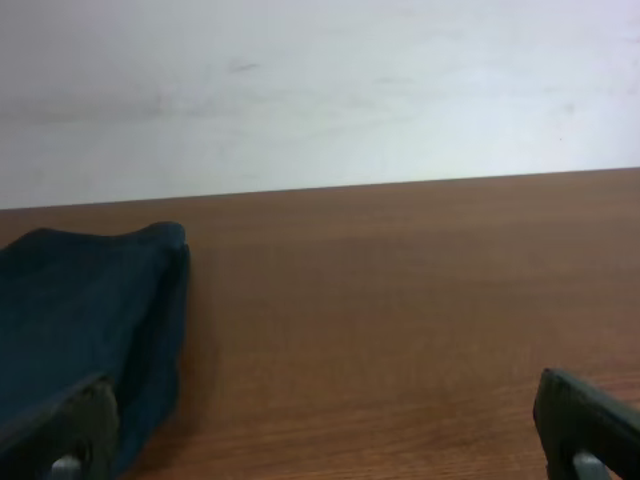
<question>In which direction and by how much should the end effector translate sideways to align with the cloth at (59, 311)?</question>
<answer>Best guess: 18.8 cm to the left.</answer>
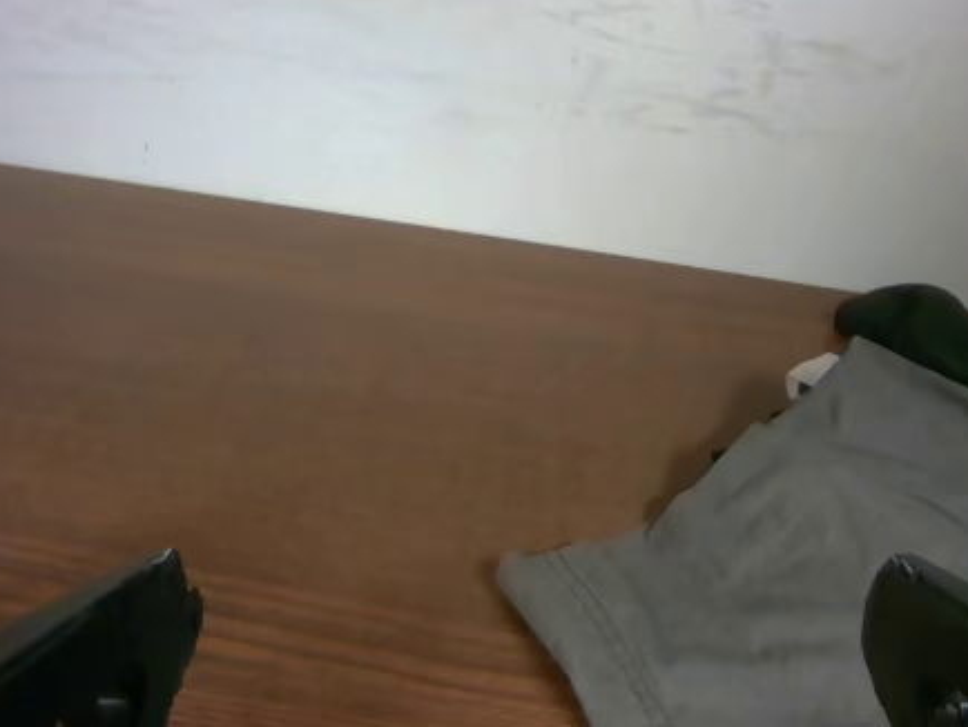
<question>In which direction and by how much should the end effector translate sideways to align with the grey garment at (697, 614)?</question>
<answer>Best guess: 6.6 cm to the right.</answer>
